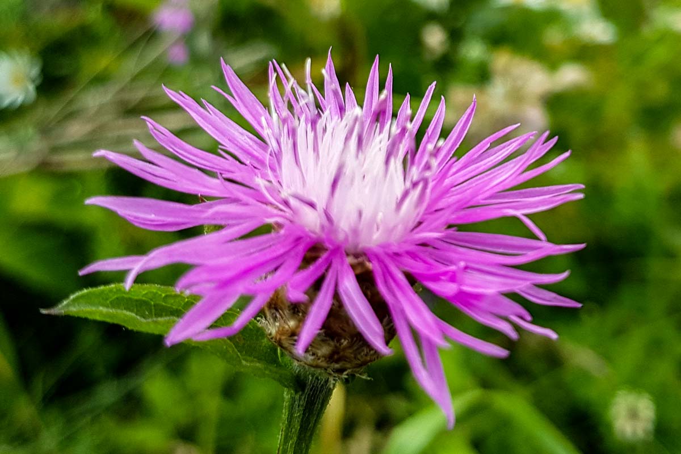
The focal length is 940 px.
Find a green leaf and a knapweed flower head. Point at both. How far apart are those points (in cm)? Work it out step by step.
Green leaf: pixel (167, 314), depth ≈ 8.2 cm
Knapweed flower head: pixel (347, 221), depth ≈ 8.2 cm
Difference in the image plane ≈ 1.8 cm
Depth difference = 8.2 - 8.2 = 0.0 cm
Total distance = sqrt(difference in the image plane^2 + depth difference^2) = sqrt(1.8^2 + 0.0^2) = 1.8 cm
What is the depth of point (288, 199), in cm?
8.4
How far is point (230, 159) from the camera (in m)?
0.09
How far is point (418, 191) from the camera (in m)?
0.08
